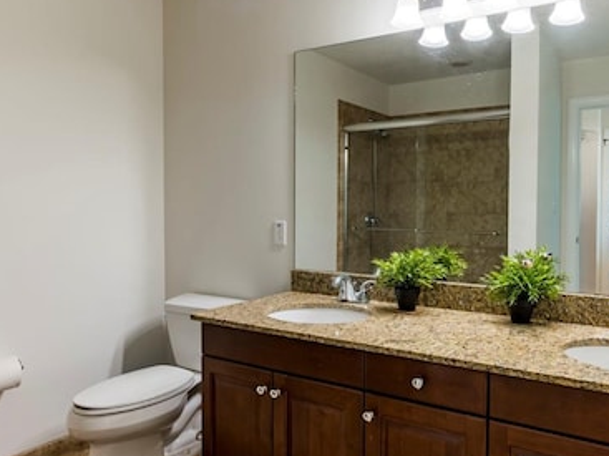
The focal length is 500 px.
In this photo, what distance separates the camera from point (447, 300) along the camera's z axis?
1.91m

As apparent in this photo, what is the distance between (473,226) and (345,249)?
622 mm

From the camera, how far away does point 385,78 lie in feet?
6.94

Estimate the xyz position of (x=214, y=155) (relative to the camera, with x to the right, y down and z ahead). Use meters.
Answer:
(-0.45, -0.38, 2.73)

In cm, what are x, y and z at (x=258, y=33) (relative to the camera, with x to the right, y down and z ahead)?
(-21, -96, 252)

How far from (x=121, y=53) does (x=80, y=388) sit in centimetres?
171

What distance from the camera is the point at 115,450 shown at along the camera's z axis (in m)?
2.26

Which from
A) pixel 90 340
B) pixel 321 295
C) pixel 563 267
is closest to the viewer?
pixel 563 267

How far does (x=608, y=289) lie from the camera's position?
1.53m

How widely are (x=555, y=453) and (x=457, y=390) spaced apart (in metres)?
0.28

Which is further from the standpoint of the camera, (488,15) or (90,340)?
(90,340)

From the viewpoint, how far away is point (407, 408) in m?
1.39

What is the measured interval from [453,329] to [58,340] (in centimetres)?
194

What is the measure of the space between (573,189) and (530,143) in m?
0.24

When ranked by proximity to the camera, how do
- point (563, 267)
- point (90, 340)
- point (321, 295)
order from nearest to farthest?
1. point (563, 267)
2. point (321, 295)
3. point (90, 340)

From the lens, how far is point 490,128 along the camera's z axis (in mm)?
1834

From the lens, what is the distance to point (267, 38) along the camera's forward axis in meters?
2.48

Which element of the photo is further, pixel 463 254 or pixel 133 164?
pixel 133 164

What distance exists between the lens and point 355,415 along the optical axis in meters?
1.51

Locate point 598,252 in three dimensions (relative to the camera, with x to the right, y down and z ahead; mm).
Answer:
(1008, 86, 1565)

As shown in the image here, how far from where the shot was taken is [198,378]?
2427 millimetres

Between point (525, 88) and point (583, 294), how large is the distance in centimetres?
78
